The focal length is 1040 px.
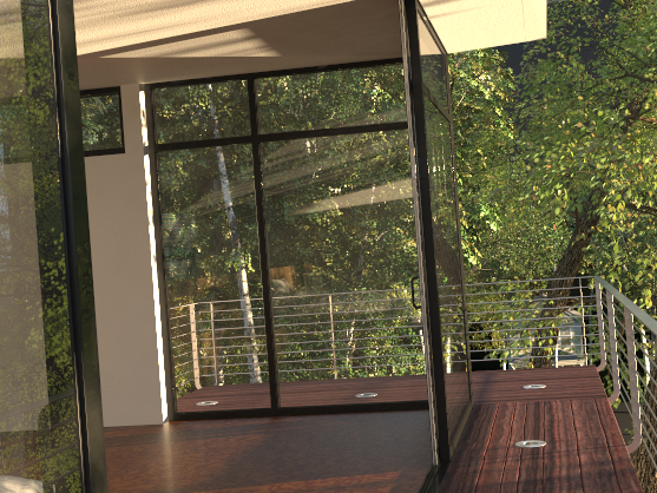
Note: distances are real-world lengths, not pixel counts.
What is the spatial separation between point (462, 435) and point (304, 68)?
2890 mm

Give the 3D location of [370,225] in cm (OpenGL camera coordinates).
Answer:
(30, 15, -740)

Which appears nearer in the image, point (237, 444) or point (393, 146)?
point (237, 444)

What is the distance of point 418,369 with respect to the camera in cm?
735

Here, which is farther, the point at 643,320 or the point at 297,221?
the point at 297,221

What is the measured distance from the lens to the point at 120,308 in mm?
7680

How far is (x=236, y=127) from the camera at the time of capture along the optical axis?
24.9 ft

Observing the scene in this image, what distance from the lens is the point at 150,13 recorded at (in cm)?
485

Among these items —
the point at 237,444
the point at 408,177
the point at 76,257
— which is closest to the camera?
the point at 76,257

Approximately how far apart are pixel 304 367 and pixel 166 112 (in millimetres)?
2118

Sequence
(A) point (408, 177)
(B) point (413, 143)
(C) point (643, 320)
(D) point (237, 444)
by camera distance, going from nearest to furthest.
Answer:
(C) point (643, 320)
(B) point (413, 143)
(D) point (237, 444)
(A) point (408, 177)

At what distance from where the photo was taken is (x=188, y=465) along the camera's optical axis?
603cm

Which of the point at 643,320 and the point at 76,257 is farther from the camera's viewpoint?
the point at 643,320

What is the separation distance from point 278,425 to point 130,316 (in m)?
1.40

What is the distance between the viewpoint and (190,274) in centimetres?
768

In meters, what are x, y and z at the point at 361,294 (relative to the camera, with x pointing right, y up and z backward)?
(0.24, -0.34, -7.42)

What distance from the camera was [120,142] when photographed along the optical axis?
7.75 m

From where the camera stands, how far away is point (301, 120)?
7.49 meters

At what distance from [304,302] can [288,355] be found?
15.9 inches

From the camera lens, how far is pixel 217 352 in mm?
7647

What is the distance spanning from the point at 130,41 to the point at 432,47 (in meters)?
1.93

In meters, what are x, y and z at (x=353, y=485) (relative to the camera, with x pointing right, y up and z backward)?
(0.12, -1.18, -5.18)

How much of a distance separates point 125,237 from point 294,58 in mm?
2000
